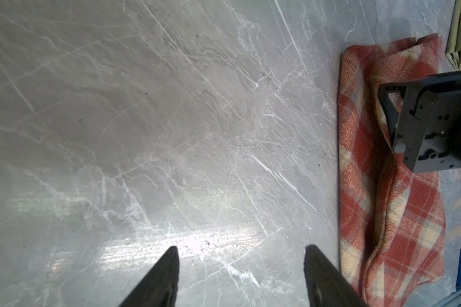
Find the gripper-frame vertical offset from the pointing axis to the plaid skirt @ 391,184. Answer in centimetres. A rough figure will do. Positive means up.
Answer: -6
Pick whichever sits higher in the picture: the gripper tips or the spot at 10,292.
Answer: the gripper tips
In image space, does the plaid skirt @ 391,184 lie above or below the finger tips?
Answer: above
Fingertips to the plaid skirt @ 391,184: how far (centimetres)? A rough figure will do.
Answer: 23
